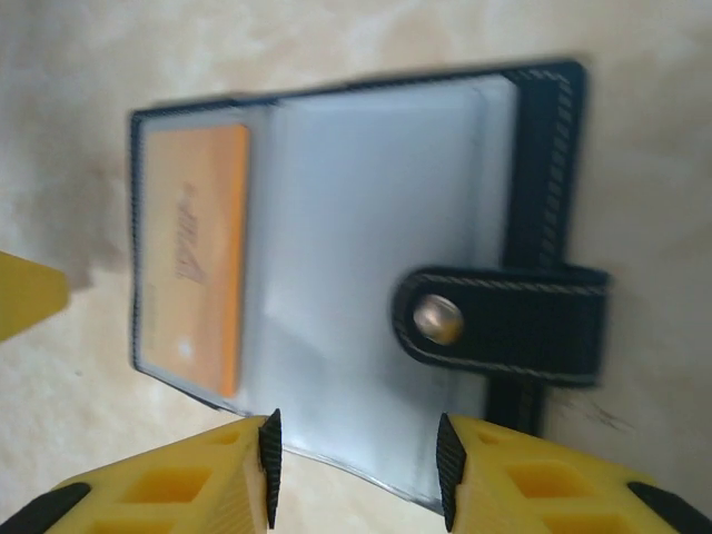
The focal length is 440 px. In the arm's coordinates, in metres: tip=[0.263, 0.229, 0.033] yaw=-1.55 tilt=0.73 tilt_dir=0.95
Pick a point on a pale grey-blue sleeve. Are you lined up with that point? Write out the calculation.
Pale grey-blue sleeve: pixel (368, 245)
Going straight down, the gripper lands at: (401, 412)
Gap right in the image ≈ -0.009 m
Gap up in the image ≈ 0.041 m
Image right, in the arm's axes = (cos(yaw), sin(yaw)) = (cos(-1.55), sin(-1.55)) = (0.021, -1.000)
Image up, in the arm's axes = (-sin(yaw), cos(yaw)) = (1.000, 0.021)
Move = gap right × image right + gap up × image up = -0.009 × (0.021, -1.000) + 0.041 × (1.000, 0.021) = (0.041, 0.010) m
New position = tip + move = (0.263, 0.229) + (0.041, 0.010) = (0.304, 0.239) m
Distance to move = √(0.041² + 0.010²) = 0.042 m
Lined up (within 0.02 m)? 0.042 ≥ 0.02, so no
